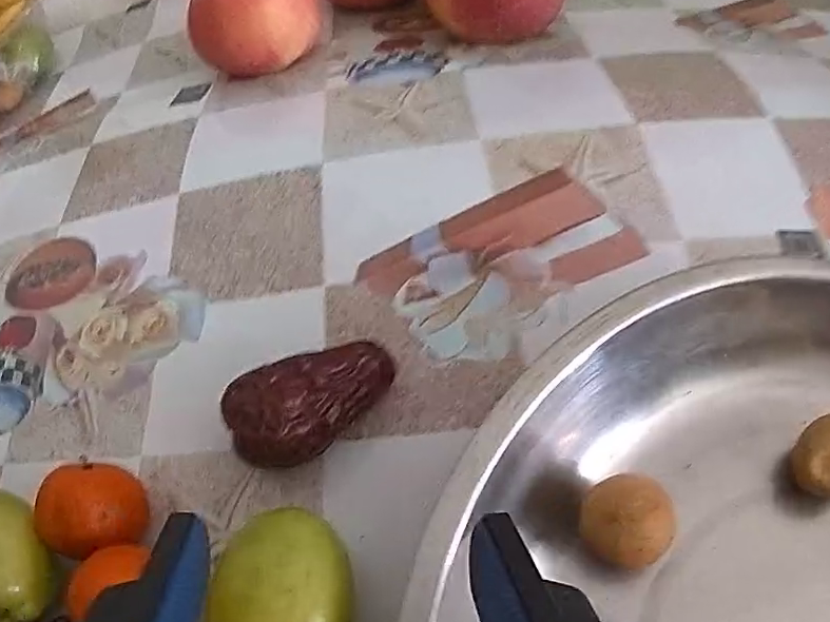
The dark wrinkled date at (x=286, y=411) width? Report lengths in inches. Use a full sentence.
From the image, the width of the dark wrinkled date at (x=286, y=411) is estimated at 1.1 in.
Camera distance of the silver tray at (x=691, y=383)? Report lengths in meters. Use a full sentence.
The camera is separated from the silver tray at (x=691, y=383) by 0.177 m.
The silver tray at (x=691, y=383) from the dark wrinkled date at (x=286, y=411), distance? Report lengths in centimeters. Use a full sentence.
From the silver tray at (x=691, y=383) to the dark wrinkled date at (x=286, y=411) it is 12.4 cm.
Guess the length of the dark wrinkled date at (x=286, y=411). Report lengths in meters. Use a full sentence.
The maximum extent of the dark wrinkled date at (x=286, y=411) is roughly 0.054 m.
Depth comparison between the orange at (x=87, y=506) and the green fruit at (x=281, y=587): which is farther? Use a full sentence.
Comparing the orange at (x=87, y=506) with the green fruit at (x=281, y=587), the object at greater depth is the orange.
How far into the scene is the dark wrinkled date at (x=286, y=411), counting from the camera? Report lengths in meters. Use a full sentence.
The dark wrinkled date at (x=286, y=411) is at a depth of 0.185 m.
